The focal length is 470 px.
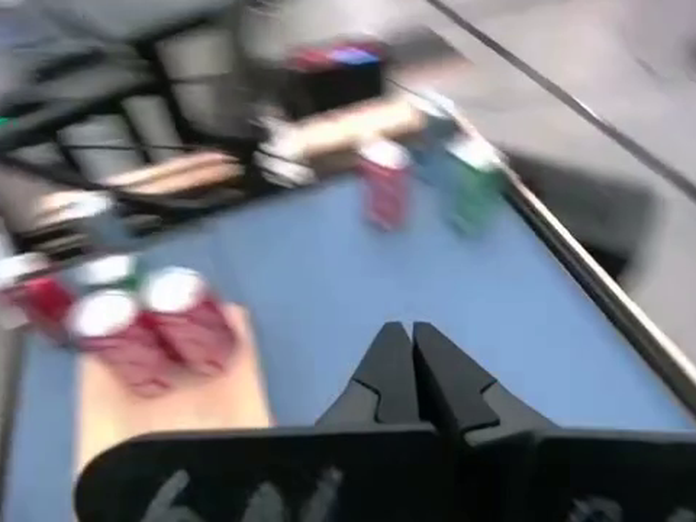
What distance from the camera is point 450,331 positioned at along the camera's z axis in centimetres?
58.6

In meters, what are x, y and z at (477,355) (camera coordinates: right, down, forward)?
(0.157, 0.115, 0.559)

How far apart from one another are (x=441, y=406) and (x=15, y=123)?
3.449 ft

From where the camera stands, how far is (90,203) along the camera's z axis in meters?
0.619

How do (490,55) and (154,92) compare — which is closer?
(154,92)

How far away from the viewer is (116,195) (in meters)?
0.698

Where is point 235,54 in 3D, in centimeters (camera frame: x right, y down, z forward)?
(-17.0, -31.4, 72.0)

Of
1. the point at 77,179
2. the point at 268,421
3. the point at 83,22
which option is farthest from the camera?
the point at 83,22

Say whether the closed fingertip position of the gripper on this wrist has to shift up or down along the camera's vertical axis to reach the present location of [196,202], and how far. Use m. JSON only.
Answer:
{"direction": "up", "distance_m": 0.114}

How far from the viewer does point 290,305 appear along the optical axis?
0.640 meters

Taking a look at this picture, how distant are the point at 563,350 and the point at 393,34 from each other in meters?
2.807

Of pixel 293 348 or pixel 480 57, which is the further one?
pixel 480 57

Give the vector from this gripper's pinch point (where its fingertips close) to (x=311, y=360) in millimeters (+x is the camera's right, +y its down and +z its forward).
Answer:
(-60, 103, 472)

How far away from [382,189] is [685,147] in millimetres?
2055

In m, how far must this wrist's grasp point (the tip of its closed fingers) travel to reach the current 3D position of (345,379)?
0.465

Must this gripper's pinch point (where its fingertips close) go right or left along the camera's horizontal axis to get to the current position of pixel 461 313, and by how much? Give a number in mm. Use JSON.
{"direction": "right", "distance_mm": 132}

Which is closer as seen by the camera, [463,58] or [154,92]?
[154,92]

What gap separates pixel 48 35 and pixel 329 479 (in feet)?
4.248

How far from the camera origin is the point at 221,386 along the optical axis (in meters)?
0.522

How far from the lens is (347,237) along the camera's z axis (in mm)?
713

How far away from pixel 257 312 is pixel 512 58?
105.06 inches

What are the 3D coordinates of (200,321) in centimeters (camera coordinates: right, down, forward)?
(-14.3, 5.9, 46.5)

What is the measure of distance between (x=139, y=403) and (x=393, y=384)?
0.520 meters

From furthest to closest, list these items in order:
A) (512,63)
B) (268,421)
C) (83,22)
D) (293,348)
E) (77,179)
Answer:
1. (512,63)
2. (83,22)
3. (77,179)
4. (293,348)
5. (268,421)

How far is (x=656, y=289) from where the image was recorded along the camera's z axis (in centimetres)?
153.7

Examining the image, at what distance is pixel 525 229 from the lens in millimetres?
688

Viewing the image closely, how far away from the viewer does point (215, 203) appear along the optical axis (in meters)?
0.773
